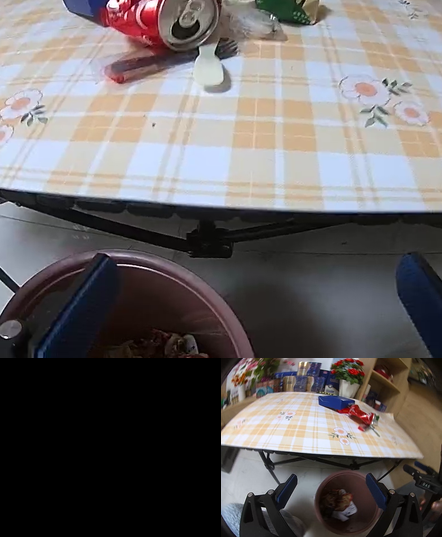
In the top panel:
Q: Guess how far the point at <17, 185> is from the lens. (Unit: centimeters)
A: 18.6 centimeters.
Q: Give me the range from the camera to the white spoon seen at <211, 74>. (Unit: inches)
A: 9.4 inches.
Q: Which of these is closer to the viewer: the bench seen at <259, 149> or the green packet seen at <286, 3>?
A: The bench.
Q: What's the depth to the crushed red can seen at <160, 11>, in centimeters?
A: 22.5 centimeters.
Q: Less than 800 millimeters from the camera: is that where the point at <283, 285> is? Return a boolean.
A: True
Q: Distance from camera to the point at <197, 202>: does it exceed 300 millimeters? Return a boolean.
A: False
